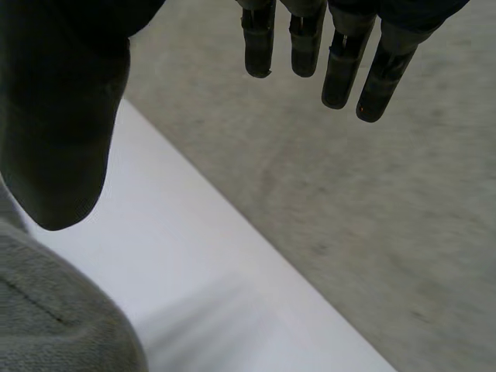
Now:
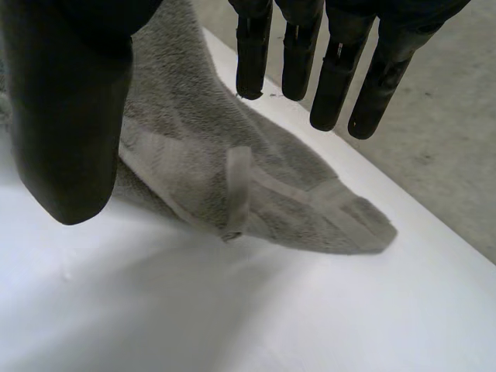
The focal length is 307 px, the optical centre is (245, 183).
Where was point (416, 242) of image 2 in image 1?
[288, 354]
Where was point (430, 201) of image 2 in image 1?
[326, 290]
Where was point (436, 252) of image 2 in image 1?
[311, 360]
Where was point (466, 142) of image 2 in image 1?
[353, 237]
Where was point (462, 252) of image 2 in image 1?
[345, 349]
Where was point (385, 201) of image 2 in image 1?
[272, 301]
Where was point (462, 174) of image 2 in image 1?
[351, 266]
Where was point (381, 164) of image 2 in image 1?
[284, 251]
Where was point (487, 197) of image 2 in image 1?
[371, 289]
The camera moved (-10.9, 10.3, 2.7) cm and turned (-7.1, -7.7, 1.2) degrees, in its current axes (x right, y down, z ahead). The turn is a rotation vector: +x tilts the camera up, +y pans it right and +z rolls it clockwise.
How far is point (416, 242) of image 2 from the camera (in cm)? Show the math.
Same point in image 1: (288, 354)
Lens distortion: small
Corrected for the turn = (288, 354) rotated by (7.1, 7.7, -1.2) degrees = (330, 310)
Shift in x = 330 − 416 = -86 px
Pixels from centre = 330 − 245 = 85 px
Depth = (focal length × move right − pixels from centre × move ahead) / shift = (307 × (-10.9) − 85 × 2.7) / (-86) = (-3346.3 − 229.5) / (-86) = -3575.8 / (-86) = 41.6 cm
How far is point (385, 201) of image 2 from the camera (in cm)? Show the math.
Same point in image 1: (272, 301)
Lens distortion: small
Corrected for the turn = (272, 301) rotated by (7.1, 7.7, -1.2) degrees = (315, 260)
Shift in x = 315 − 385 = -70 px
Pixels from centre = 315 − 245 = 70 px
Depth = (focal length × move right − pixels from centre × move ahead) / shift = (307 × (-10.9) − 70 × 2.7) / (-70) = (-3346.3 − 189) / (-70) = -3535.3 / (-70) = 50.5 cm
